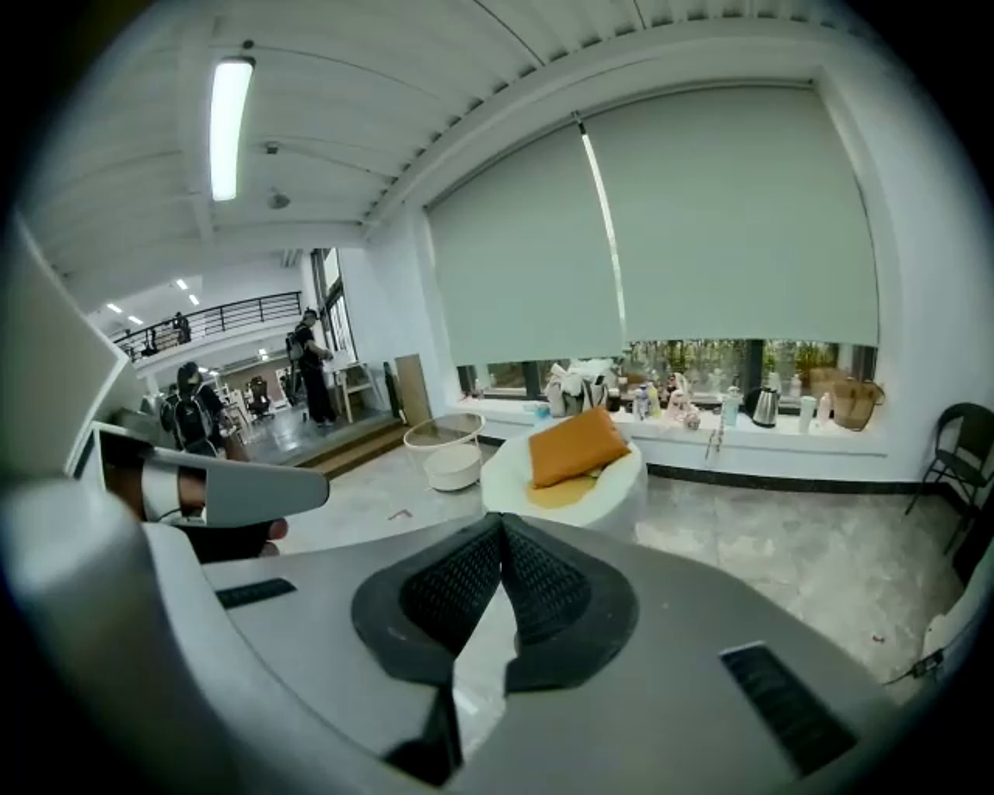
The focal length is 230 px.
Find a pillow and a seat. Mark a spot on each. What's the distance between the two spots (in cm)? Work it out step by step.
Pillow: at (578, 444), depth ≈ 122.8 cm
Seat: at (614, 485), depth ≈ 96.7 cm
Difference in the image plane ≈ 16.9 cm
Depth difference = 122.8 - 96.7 = 26.1 cm
Straight-line distance = sqrt(difference in the image plane^2 + depth difference^2) = sqrt(16.9^2 + 26.1^2) = 31.1 cm
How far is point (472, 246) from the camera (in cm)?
194.1
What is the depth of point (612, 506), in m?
0.86
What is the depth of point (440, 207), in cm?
201.6
